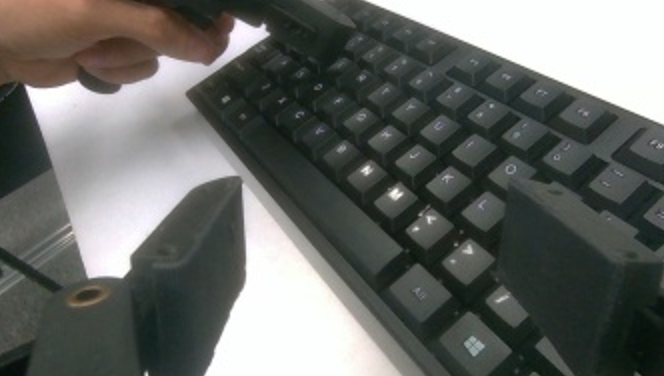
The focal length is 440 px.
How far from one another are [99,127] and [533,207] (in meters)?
0.304

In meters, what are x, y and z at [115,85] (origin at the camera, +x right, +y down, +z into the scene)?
(-0.128, -0.061, 0.254)

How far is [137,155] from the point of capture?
10.71 inches

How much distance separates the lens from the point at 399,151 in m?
0.189

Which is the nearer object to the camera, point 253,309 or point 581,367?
point 581,367

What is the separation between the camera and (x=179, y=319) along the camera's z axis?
0.067 meters

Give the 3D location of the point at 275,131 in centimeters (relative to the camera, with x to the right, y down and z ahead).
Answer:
(-2.9, -2.9, 22.2)

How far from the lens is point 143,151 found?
27.3cm

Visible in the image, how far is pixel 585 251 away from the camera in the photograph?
70 millimetres

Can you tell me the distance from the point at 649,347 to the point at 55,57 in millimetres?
265

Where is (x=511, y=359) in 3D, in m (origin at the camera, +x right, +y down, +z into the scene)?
(0.052, 0.050, 0.127)

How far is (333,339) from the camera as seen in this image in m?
0.166

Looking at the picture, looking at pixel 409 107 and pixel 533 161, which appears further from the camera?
pixel 409 107

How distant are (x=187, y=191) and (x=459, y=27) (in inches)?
7.48

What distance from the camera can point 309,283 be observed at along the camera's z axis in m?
0.183

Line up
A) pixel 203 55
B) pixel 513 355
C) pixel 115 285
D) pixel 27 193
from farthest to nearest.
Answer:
pixel 27 193, pixel 203 55, pixel 513 355, pixel 115 285

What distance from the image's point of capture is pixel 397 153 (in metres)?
0.189

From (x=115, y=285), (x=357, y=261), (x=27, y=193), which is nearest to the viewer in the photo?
(x=115, y=285)

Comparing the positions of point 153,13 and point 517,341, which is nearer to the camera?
point 517,341

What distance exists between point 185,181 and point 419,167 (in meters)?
0.136

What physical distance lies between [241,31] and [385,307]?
0.861 ft

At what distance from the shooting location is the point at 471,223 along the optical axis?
6.14 inches
